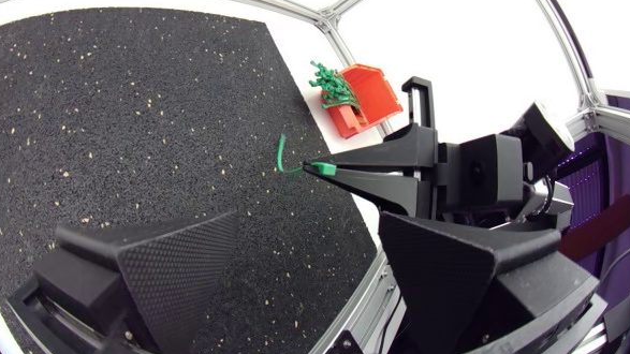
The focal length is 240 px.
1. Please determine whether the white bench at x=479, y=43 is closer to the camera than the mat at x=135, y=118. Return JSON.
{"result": false}
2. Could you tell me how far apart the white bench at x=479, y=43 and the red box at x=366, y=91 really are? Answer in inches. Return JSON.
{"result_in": 16.2}
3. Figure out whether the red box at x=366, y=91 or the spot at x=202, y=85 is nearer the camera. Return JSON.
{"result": "spot at x=202, y=85"}
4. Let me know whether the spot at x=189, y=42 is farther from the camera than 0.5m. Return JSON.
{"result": false}
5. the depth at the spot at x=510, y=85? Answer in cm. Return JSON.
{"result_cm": 52.9}
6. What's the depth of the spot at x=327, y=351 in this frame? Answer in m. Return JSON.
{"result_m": 0.292}
